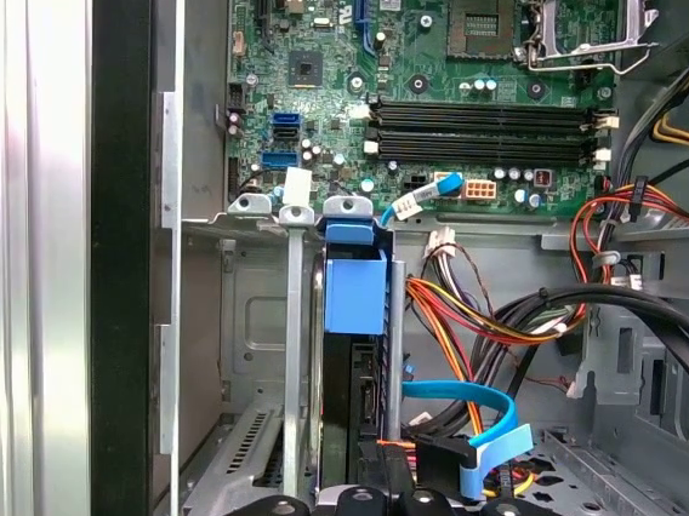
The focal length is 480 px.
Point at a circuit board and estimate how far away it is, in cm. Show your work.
Location: (320, 55)
Opposite edges: (230, 94), (611, 104)
Span in the image = √((611 − 230)² + (104 − 94)²) = 381 px
Real span ≈ 24.2 cm
Distance = focal length × real span ÷ span in the image = 480 × 24.2 ÷ 381 = 30.5 cm
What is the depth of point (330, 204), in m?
0.167
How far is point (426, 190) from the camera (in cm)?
26.1
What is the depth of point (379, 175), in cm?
30.7
